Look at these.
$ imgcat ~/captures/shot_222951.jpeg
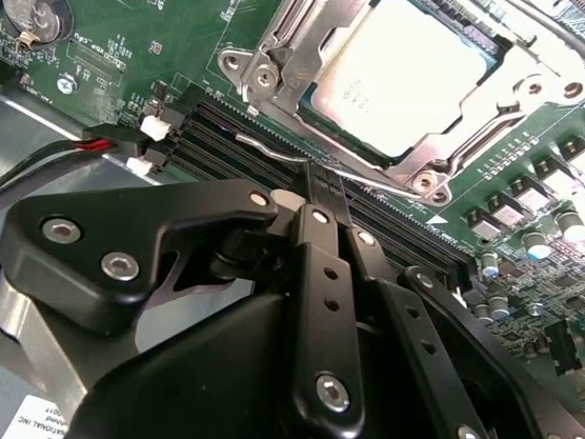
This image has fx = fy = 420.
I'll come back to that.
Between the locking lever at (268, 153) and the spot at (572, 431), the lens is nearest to the spot at (572, 431).
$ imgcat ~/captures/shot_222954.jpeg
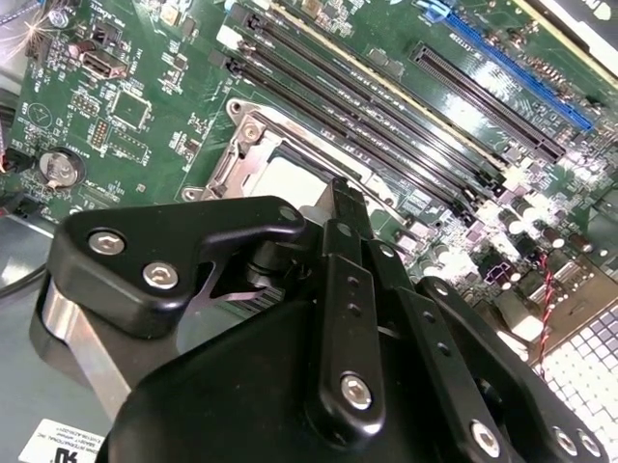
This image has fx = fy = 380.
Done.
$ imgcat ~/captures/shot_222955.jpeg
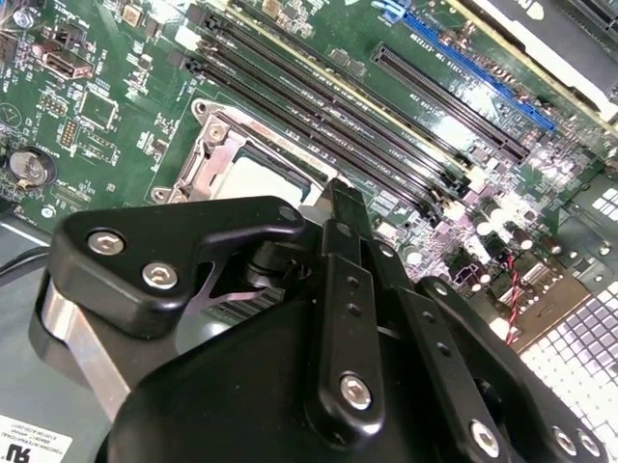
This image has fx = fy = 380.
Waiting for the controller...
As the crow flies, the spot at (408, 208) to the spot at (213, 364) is 6.5 inches.
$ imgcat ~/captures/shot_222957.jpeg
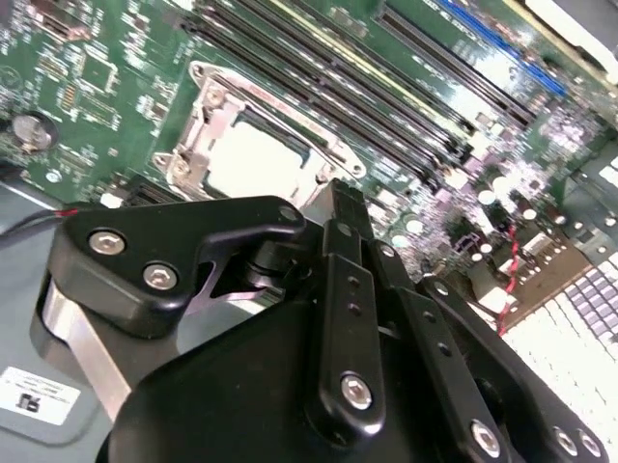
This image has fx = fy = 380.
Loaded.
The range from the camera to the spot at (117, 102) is 7.8 inches.
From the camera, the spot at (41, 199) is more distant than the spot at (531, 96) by 2.0 inches.
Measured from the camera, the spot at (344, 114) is 7.5 inches away.
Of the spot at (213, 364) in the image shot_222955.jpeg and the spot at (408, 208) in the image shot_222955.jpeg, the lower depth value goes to the spot at (213, 364) in the image shot_222955.jpeg.
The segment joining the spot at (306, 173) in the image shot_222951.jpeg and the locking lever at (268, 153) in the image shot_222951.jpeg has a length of 0.9 inches.
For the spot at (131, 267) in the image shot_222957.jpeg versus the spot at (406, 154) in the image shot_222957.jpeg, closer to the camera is the spot at (131, 267) in the image shot_222957.jpeg.
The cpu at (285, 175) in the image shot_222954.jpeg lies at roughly 7.7 inches from the camera.
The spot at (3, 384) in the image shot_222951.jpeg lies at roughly 4.4 inches from the camera.
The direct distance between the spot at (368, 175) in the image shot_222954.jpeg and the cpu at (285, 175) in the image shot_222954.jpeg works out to 1.7 inches.
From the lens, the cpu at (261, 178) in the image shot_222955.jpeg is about 7.7 inches away.
